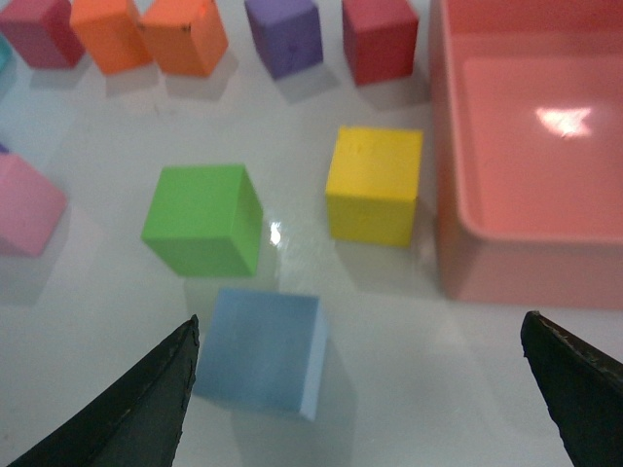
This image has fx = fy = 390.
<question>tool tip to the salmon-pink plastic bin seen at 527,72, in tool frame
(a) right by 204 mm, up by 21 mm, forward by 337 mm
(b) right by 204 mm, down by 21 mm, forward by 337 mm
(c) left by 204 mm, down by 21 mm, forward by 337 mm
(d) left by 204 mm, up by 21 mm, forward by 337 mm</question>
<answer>a</answer>
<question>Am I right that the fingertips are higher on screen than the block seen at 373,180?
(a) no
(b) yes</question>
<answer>a</answer>
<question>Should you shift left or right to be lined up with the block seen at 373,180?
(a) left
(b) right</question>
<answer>b</answer>
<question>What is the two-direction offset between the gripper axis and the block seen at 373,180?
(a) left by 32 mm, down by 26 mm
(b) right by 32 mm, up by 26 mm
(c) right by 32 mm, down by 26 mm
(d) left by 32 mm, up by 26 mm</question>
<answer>c</answer>
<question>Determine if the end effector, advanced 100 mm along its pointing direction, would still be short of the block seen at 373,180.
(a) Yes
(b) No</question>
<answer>a</answer>
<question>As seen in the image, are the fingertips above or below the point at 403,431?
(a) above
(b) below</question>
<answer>a</answer>
